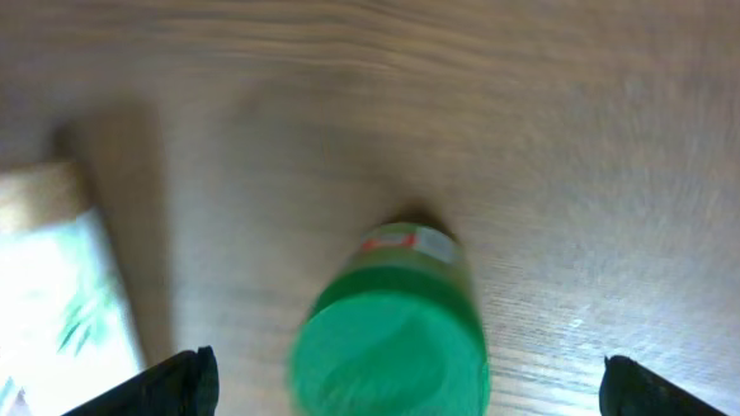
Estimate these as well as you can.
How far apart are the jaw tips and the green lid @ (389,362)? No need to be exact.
About 3 centimeters.
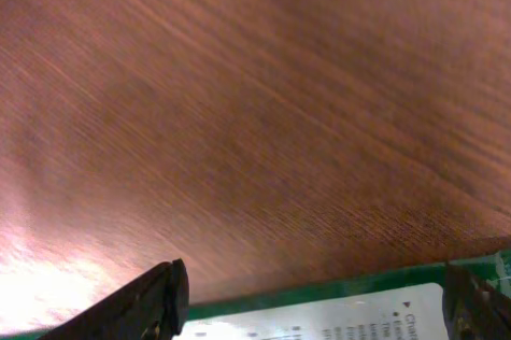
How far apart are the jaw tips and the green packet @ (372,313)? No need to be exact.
About 3 centimeters.
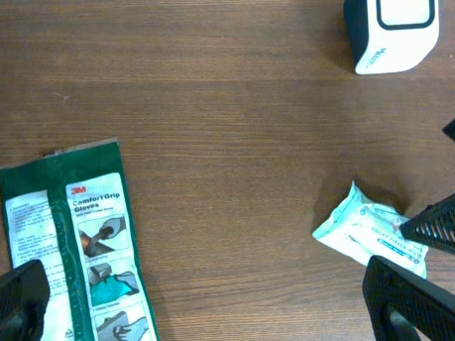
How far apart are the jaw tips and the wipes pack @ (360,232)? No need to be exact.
About 32 centimeters.
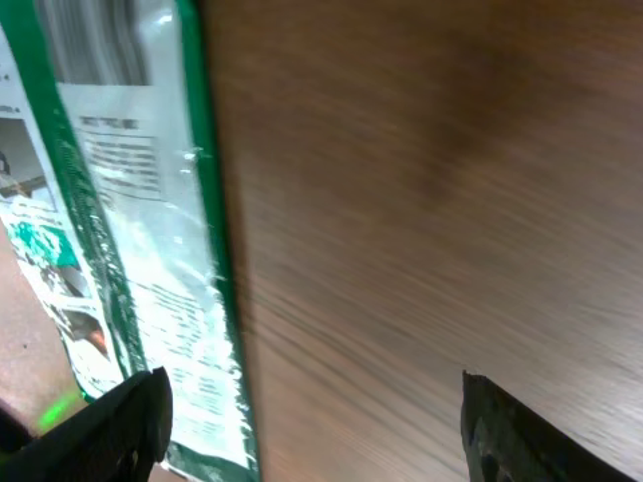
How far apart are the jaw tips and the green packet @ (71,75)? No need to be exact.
About 14 centimeters.
